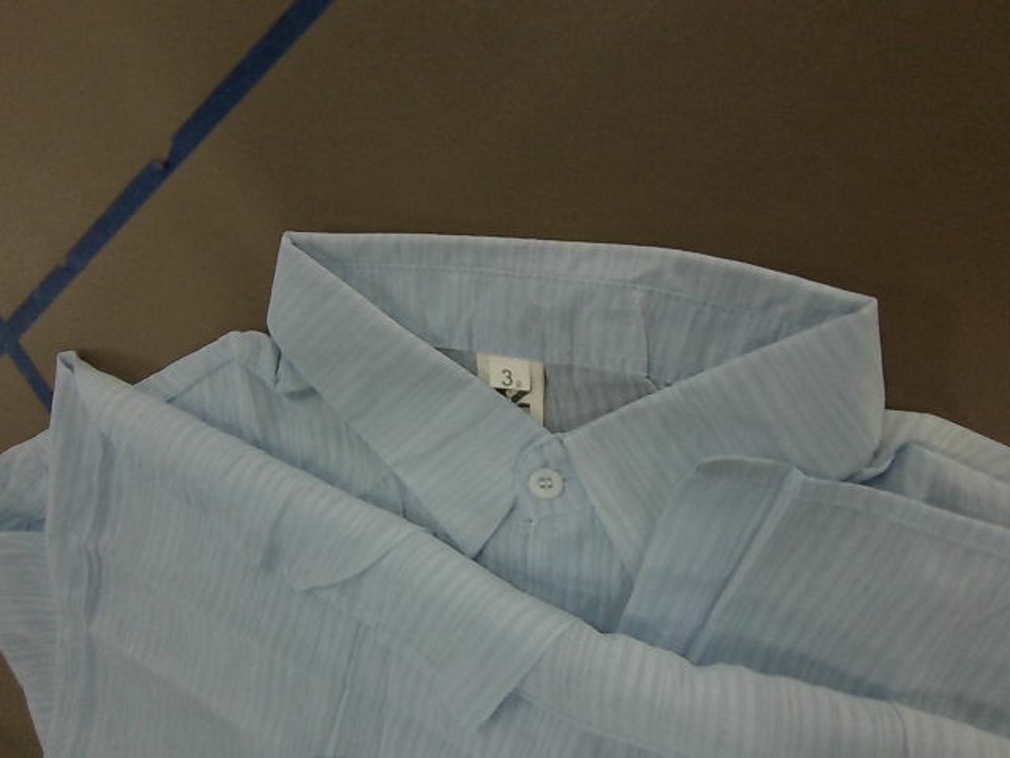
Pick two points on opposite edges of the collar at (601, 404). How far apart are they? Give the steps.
True size ≈ 20.0 cm
Endpoints: (308, 381), (879, 426)
Apparent size = √((879 - 308)² + (426 - 381)²) = 573 px
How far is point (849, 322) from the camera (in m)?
0.215
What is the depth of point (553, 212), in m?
0.243
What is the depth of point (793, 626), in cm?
24.0
